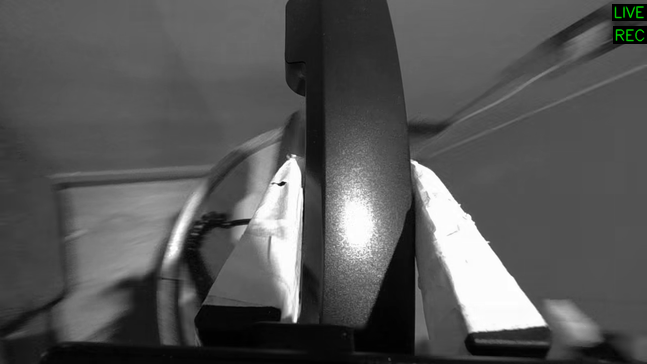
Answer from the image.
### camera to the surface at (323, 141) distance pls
10.0 cm

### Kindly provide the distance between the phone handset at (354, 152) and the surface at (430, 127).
85.4 cm

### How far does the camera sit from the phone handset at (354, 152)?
10.1 cm

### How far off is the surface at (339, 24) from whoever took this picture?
11.2 cm

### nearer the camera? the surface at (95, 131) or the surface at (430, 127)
the surface at (95, 131)

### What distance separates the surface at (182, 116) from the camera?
51.0 cm

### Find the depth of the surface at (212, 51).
37.6 cm

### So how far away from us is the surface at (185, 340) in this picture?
32.8 cm

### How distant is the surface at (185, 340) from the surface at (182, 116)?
33.3 cm

